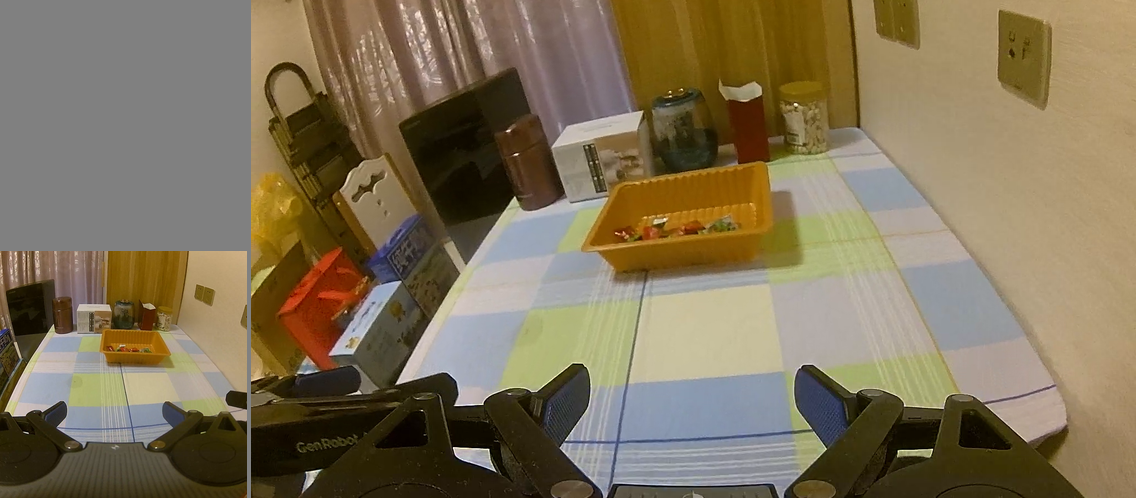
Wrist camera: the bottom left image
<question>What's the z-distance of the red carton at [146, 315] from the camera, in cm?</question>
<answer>76.0 cm, roughly.</answer>
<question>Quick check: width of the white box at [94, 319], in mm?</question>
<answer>It's about 180 mm across.</answer>
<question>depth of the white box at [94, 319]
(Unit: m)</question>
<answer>The depth is 0.724 m.</answer>
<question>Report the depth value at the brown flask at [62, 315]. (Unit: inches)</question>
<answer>It's roughly 27.5 in from the lens.</answer>
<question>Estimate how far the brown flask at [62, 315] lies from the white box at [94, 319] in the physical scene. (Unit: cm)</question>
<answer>Looks like 17.1 cm.</answer>
